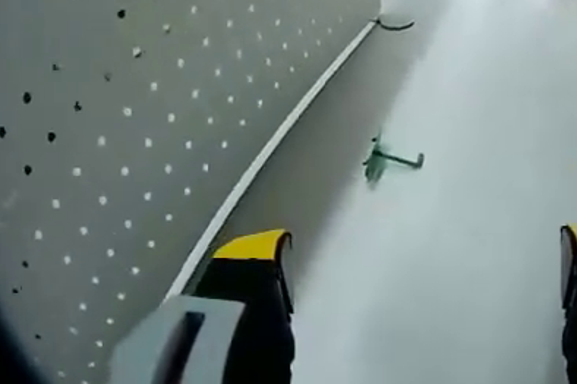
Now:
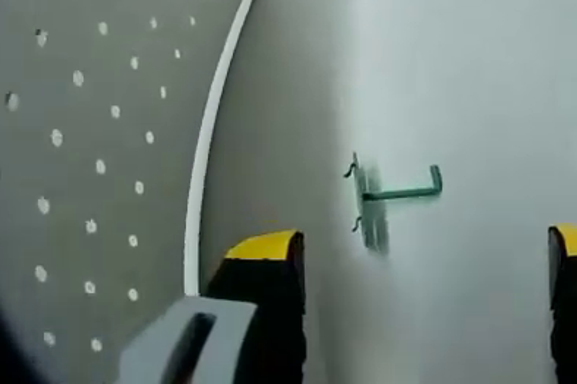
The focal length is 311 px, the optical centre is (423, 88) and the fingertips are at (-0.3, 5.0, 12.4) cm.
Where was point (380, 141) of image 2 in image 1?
[398, 134]
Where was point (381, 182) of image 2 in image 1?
[390, 153]
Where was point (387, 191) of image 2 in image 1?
[390, 155]
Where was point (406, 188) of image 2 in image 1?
[401, 157]
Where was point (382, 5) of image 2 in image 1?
[434, 71]
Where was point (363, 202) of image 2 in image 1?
[374, 155]
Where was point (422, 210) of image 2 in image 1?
[406, 172]
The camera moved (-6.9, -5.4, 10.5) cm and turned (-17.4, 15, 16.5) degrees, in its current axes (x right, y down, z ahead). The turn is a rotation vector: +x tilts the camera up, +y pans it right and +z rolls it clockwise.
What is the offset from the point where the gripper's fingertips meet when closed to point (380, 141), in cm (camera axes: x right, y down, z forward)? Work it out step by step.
Same point in image 1: (398, 134)
Lens distortion: small
Corrected for the turn = (398, 134) rotated by (17.4, -15, -16.5) degrees = (314, 57)
Disparity in y = 57 - 141 = -84 px
Pixels from centre = 57 - 88 = -31 px
Depth = (focal length × move down - pixels from centre × move ahead) / disparity = (311 × (-5.4) - (-31) × 10.5) / (-84) = (-1679.4 - (-325.5)) / (-84) = -1353.9 / (-84) = 16.1 cm
Right of the camera = (x - centre x) × depth / focal length = (380 - 423) × 16.1 / 311 = -2.2 cm
Down from the camera = (y - centre y) × depth / focal length = (141 - 88) × 16.1 / 311 = 2.7 cm
Offset = (right, down, depth) - fingertips = (-2.2, 2.7, 16.1) - (-0.3, 5.0, 12.4) = (-1.9, -2.3, 3.7) cm
Between the fingers? no
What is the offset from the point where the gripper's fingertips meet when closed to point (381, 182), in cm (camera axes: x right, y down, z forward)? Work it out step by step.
Same point in image 1: (390, 153)
Lens distortion: small
Corrected for the turn = (390, 153) rotated by (17.4, -15, -16.5) degrees = (313, 78)
Disparity in y = 78 - 182 = -104 px
Pixels from centre = 78 - 88 = -10 px
Depth = (focal length × move down - pixels from centre × move ahead) / disparity = (311 × (-5.4) - (-10) × 10.5) / (-104) = (-1679.4 - (-105)) / (-104) = -1574.4 / (-104) = 15.1 cm
Right of the camera ≈ -2.1 cm
Down from the camera ≈ 4.8 cm
Offset = (right, down, depth) - fingertips = (-2.1, 4.8, 15.1) - (-0.3, 5.0, 12.4) = (-1.8, -0.2, 2.7) cm
Between the fingers? no
